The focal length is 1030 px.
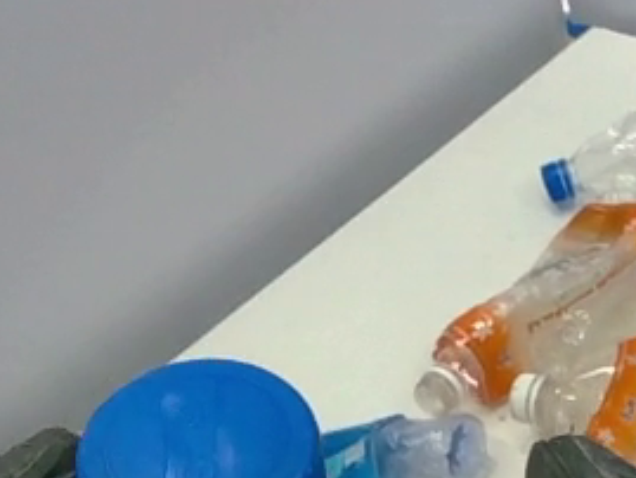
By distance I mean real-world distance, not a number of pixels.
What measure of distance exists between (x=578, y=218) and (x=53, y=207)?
37.5cm

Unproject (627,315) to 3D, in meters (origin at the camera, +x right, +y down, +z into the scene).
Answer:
(0.191, 0.048, 0.629)

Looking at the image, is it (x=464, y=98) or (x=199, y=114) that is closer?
(x=199, y=114)

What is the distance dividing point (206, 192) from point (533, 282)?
28.5 centimetres

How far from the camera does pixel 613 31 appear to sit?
0.956m

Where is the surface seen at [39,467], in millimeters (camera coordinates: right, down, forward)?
(-34, 28, 125)

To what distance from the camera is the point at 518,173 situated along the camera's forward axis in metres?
0.841

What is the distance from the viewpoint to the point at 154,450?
4.58 inches

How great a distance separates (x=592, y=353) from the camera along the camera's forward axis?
24.09 inches

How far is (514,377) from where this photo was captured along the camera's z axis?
632 mm

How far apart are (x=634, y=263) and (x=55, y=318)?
16.59 inches

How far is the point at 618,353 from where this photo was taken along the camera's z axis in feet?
1.945

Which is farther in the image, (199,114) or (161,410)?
(199,114)

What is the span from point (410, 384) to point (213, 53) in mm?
289

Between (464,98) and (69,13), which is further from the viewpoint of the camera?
(464,98)

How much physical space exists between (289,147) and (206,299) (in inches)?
5.61

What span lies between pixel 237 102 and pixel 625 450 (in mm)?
411

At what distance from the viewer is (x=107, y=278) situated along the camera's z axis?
79.3cm

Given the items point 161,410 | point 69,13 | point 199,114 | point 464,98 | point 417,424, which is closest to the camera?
point 161,410

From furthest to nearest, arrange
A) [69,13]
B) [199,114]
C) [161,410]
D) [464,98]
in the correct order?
1. [464,98]
2. [199,114]
3. [69,13]
4. [161,410]

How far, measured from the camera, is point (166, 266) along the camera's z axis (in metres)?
0.821

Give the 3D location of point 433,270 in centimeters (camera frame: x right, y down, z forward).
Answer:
(8.8, 2.5, 78.1)

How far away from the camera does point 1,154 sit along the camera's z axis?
708 millimetres
